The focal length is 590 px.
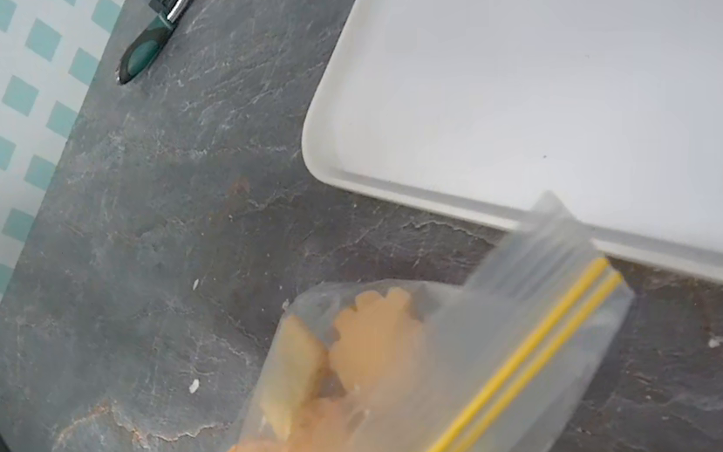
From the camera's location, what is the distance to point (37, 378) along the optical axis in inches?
16.68

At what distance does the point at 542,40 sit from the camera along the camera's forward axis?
25.4cm

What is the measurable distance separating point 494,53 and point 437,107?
0.029 m

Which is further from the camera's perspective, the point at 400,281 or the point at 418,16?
the point at 418,16

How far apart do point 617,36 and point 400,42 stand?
3.89 inches

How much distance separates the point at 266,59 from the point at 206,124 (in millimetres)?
57

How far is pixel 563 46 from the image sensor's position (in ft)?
0.810

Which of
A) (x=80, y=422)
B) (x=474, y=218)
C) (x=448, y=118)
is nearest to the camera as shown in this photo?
(x=474, y=218)

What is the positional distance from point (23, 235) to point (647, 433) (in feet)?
2.062

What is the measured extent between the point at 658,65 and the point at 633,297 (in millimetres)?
74

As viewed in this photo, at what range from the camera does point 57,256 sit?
477 millimetres

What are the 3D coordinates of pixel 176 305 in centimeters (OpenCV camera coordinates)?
(-11.4, 4.5, 34.1)

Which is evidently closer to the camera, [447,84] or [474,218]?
[474,218]

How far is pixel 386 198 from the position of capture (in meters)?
0.259

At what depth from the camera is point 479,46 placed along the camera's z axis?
10.69 inches

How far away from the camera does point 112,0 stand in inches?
25.33

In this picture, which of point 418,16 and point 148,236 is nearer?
point 418,16

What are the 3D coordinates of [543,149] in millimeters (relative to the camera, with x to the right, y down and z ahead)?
(63, -24, 235)

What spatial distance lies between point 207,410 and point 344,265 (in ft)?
0.340

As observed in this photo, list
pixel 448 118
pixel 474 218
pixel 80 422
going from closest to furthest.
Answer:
1. pixel 474 218
2. pixel 448 118
3. pixel 80 422

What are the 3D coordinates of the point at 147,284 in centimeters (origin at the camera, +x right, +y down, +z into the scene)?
(-14.3, 3.6, 37.1)

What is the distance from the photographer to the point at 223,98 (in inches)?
15.43

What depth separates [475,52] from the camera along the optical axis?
0.889 ft
